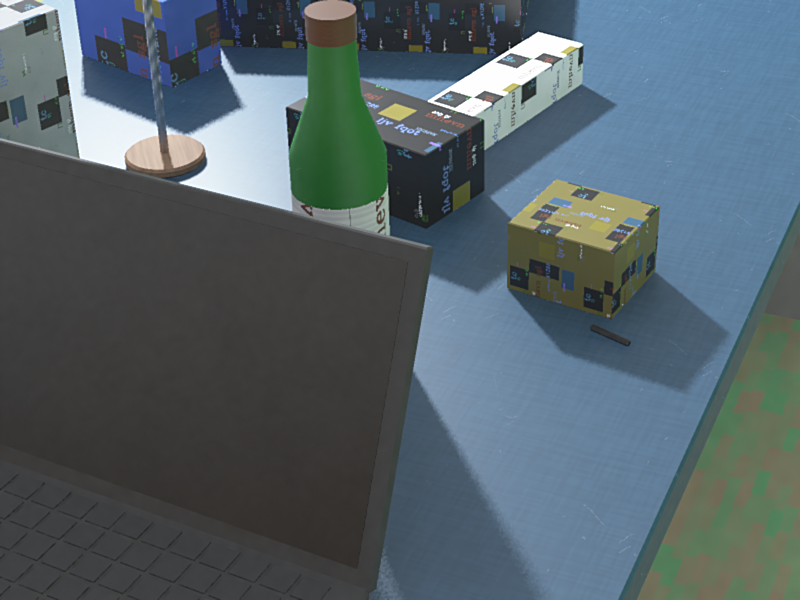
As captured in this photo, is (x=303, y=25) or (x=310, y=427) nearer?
(x=310, y=427)

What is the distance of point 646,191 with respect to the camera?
3.964 feet

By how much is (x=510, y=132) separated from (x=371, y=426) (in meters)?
0.526

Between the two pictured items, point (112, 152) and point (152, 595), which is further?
point (112, 152)

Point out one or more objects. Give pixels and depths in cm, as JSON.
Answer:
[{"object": "box", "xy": [517, 84], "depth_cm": 128.5}]

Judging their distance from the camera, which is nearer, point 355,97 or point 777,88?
point 355,97

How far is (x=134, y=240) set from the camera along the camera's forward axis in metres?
0.871

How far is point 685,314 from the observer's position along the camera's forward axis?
1.066 metres

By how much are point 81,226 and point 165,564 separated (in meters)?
0.192

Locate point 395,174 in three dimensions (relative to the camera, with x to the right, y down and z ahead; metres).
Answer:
(-0.003, -0.091, 1.163)

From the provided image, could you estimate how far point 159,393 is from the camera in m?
0.877

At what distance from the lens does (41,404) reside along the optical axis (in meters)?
0.914

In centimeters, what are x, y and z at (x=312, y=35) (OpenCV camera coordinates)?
(-5.1, -15.3, 92.3)

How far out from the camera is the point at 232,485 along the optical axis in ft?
2.830

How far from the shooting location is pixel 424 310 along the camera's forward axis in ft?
3.536

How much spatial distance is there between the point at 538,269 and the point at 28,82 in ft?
1.166

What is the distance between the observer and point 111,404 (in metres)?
0.892

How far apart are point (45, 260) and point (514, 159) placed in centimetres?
46.8
